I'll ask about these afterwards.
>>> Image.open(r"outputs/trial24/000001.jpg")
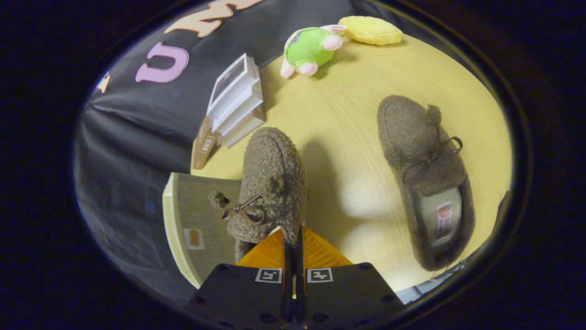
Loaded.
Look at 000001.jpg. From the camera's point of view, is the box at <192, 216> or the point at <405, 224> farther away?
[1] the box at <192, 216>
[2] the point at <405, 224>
[1]
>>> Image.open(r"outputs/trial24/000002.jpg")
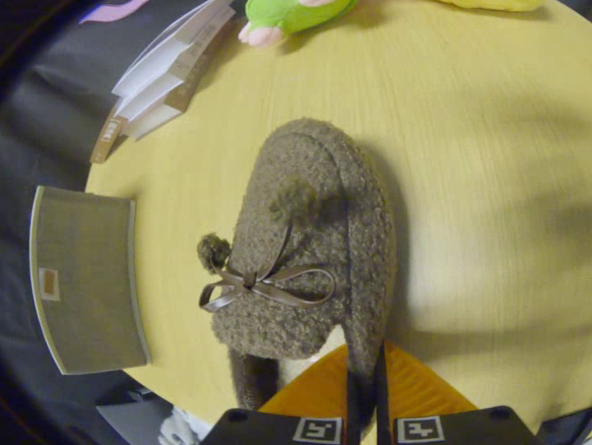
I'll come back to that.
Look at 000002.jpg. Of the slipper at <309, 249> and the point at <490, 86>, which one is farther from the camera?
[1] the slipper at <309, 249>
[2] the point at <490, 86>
[2]
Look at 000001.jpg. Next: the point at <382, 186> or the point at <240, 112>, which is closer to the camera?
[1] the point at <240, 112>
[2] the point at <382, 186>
[2]
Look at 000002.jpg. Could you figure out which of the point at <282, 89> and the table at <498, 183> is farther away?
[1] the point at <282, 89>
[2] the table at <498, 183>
[1]
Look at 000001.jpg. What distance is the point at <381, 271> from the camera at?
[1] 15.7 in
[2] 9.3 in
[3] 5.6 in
[3]
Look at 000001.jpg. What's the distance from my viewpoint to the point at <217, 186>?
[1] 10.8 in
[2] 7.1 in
[1]
